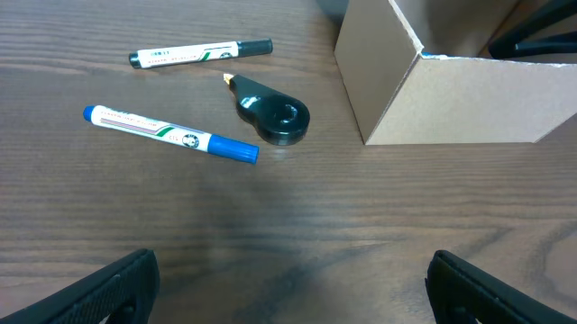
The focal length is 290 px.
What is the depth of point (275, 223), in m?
0.213
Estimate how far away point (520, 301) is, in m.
0.062
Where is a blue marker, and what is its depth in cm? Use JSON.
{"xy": [172, 134], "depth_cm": 22.6}
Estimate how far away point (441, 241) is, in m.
0.224
